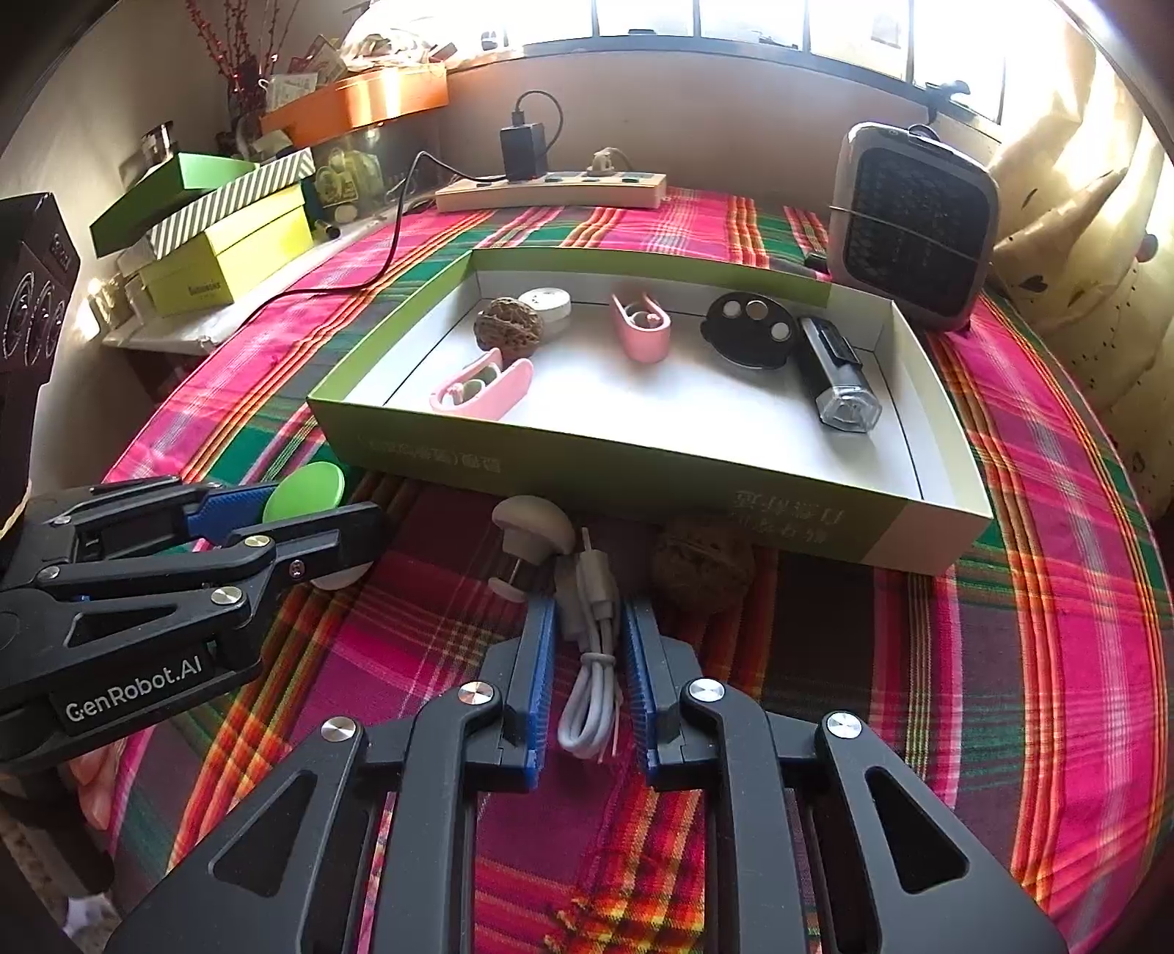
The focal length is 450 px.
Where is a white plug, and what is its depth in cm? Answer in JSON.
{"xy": [536, 528], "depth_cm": 12.6}
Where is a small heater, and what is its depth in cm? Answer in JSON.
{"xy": [915, 207], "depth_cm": 18.1}
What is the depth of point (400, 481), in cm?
16.6
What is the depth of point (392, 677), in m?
0.118
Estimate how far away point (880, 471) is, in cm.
15.3
